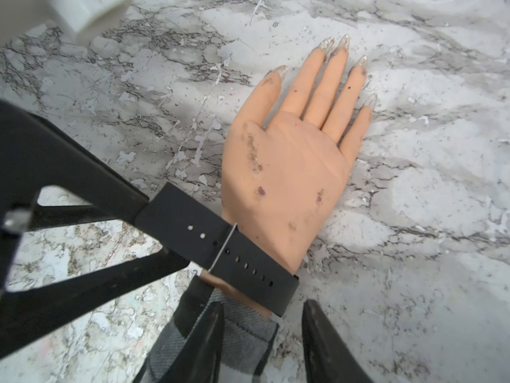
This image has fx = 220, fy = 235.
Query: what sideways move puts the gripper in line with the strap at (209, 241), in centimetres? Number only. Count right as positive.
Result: -2.0
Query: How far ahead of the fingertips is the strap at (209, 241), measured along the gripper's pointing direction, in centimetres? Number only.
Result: 0.7
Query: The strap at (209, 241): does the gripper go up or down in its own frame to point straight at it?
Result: up
